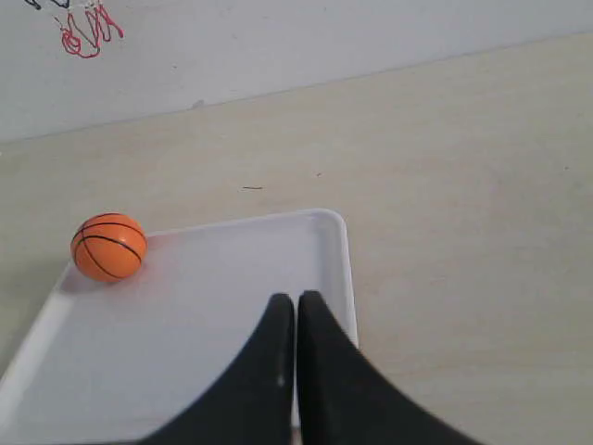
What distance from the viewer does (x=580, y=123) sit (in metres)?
0.449

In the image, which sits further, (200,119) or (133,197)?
(200,119)

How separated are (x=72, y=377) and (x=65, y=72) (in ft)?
1.579

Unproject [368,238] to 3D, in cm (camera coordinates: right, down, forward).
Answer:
(6.2, 3.0, 38.5)

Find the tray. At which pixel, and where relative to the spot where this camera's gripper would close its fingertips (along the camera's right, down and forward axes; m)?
(185,353), offset (-0.079, 0.077, 0.212)

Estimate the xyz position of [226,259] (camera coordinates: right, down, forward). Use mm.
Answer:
(-61, 49, 403)

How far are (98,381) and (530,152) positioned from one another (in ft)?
1.354

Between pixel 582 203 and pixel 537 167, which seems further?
pixel 537 167

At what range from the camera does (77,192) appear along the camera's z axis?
56.0 centimetres

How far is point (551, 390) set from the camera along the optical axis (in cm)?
25.7

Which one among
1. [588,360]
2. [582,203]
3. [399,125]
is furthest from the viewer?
[399,125]

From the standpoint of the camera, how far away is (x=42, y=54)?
646mm

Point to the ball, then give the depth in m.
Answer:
[109,247], 0.372 m

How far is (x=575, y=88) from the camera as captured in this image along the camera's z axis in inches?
19.79

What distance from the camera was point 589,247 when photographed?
0.329 metres

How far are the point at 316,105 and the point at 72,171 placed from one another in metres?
0.335

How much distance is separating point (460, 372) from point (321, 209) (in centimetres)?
18.5

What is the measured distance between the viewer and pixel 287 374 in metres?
0.080

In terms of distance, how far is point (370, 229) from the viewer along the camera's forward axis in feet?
1.291
